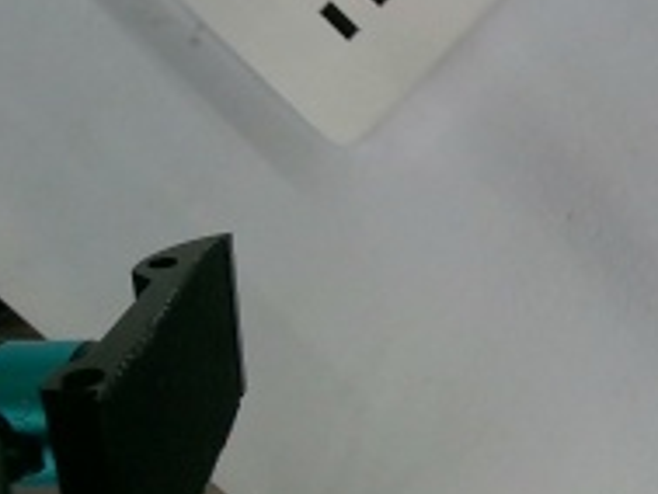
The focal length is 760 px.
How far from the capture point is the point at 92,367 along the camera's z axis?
74 mm

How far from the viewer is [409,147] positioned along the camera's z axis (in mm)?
263

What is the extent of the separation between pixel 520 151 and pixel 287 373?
11.8 centimetres

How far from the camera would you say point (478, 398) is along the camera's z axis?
0.914 ft

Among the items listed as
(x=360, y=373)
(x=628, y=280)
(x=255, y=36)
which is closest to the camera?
(x=255, y=36)

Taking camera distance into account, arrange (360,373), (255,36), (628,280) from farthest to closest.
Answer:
(360,373) > (628,280) > (255,36)

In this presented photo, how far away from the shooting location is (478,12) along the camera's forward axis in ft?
0.732

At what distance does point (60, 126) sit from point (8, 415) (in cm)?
21.7

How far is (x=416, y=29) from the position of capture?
0.744ft

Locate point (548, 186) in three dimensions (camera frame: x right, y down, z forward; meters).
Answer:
(0.077, -0.021, 0.259)

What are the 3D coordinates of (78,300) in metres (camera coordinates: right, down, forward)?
(-0.091, 0.020, 0.292)

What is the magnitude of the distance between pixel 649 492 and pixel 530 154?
13.7cm

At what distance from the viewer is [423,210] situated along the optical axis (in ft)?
0.876

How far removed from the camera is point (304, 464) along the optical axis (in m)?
0.294

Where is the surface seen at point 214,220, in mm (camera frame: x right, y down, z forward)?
(-40, -9, 279)

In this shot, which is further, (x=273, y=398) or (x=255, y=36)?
(x=273, y=398)

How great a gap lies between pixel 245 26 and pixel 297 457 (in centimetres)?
16.0

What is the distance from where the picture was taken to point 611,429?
0.274m

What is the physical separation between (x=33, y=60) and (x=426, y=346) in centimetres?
17.1

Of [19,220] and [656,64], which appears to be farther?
[19,220]

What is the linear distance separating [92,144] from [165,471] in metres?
0.216

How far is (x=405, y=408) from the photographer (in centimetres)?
28.3

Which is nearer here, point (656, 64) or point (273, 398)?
point (656, 64)
